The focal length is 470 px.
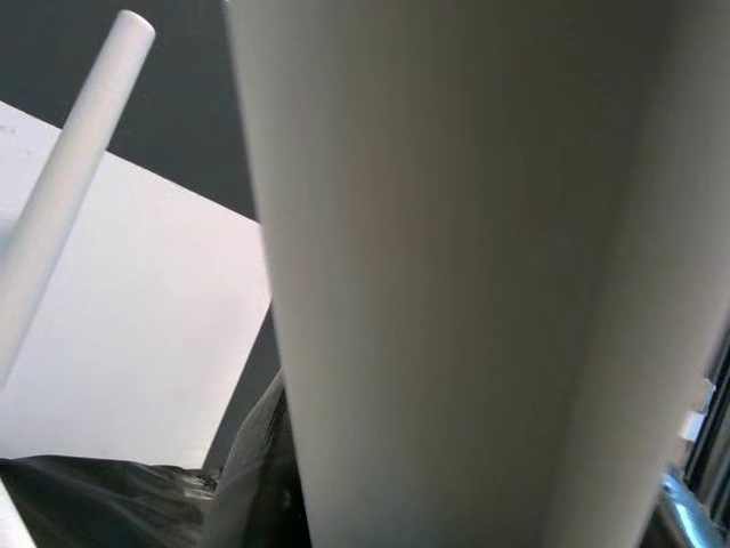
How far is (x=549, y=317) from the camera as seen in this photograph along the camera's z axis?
47 millimetres

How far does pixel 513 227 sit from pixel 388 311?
0.62 inches

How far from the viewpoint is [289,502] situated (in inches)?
2.48

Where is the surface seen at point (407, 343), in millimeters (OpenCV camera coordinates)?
(4, 7, 50)

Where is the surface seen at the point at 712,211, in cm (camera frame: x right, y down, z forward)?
(3.4, -0.7, 4.7)

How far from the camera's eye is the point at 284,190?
54 mm

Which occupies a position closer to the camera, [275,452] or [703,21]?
[703,21]

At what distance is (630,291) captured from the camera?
4.7 centimetres

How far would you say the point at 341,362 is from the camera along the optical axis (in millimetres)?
56

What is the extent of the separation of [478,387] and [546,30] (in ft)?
0.114

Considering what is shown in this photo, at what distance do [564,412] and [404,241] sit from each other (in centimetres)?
2.6

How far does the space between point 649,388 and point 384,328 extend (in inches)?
1.22

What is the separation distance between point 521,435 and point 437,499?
0.014 m

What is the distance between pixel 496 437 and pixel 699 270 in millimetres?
28

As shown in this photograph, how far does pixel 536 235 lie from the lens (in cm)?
4.4

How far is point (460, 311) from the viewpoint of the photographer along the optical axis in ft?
0.157

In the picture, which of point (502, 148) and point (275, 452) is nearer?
point (502, 148)

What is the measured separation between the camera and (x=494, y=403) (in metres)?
0.051

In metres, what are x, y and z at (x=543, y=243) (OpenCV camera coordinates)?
(0.016, -0.003, 0.045)

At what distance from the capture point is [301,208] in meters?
0.053
